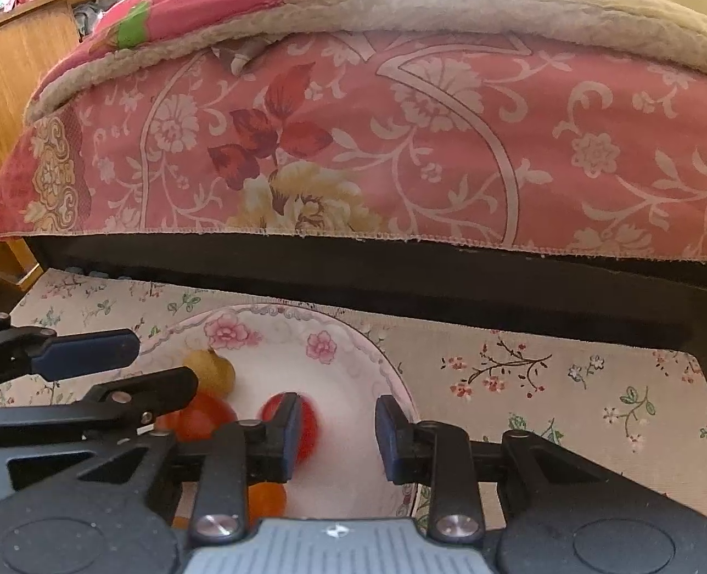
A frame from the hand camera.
[request] Let me know the depth of the spot at pixel (x=19, y=105).
A. 0.182 m
B. 0.521 m
C. 0.308 m
D. 0.108 m
[reply] B
[request] what is distance of the flowered cloth seen at (x=553, y=384) to the camera
A. 0.191 m
B. 0.105 m
[reply] A
[request] What is the depth value of the pink floral bedspread seen at (x=388, y=148)?
A. 0.126 m
B. 0.194 m
[reply] B
[request] From the viewpoint of this shot, is the cream fleece blanket seen at (x=443, y=22) under 0.3 m away?
A. No
B. Yes
[reply] B
[request] Give me the range from the camera to the spot at pixel (x=76, y=162).
A. 0.277 m
B. 0.137 m
[reply] A
[request] What is the distance between the camera and the spot at pixel (x=68, y=259)?
A. 0.185 m
B. 0.634 m
C. 0.342 m
[reply] C
[request] From the camera's viewpoint, is the spot at pixel (x=91, y=112) closer in than the spot at pixel (x=284, y=328)?
A. No
B. Yes
[reply] A
[request] Estimate the real-world distance between the flowered cloth seen at (x=553, y=384) and the cream fleece blanket seen at (x=443, y=22).
A. 0.186 m
B. 0.120 m
[reply] A
